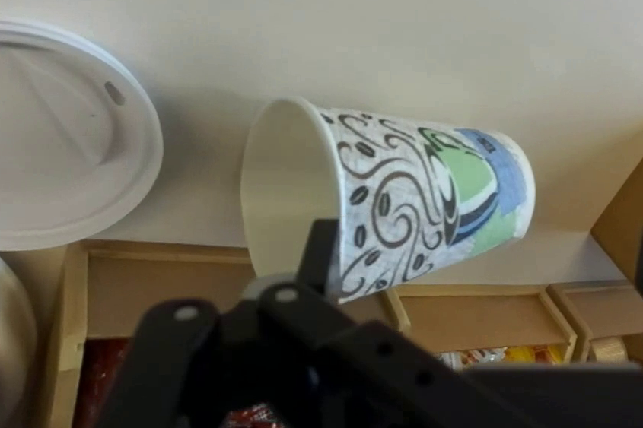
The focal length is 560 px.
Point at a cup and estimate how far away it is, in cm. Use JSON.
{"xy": [424, 192], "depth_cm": 21.1}
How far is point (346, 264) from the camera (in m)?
0.192
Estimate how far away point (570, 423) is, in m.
0.084
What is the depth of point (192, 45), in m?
0.205
